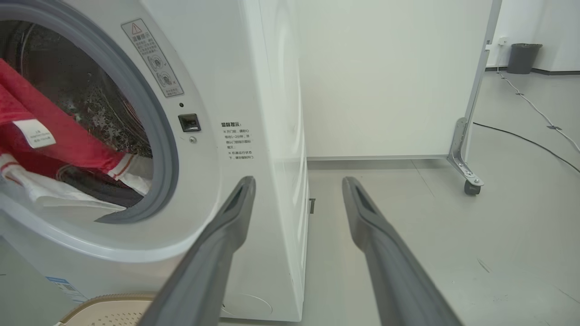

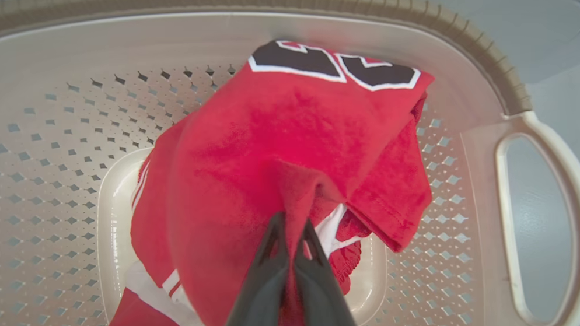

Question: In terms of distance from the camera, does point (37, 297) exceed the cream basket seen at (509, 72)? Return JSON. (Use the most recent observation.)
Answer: {"estimate": true}

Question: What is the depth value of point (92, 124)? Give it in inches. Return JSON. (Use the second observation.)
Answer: {"estimate_in": 7.2}

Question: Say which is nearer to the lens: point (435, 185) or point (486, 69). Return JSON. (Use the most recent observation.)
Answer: {"estimate": "point (486, 69)"}

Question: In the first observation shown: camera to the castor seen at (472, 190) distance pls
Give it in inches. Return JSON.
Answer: {"estimate_in": 28.9}

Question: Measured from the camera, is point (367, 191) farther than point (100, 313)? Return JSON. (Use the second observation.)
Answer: {"estimate": false}

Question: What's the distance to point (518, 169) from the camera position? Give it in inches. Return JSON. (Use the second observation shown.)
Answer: {"estimate_in": 11.1}

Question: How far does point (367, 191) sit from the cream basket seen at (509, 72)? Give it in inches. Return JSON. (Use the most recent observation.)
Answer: {"estimate_in": 3.1}

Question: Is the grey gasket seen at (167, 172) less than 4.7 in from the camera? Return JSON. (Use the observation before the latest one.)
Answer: {"estimate": false}

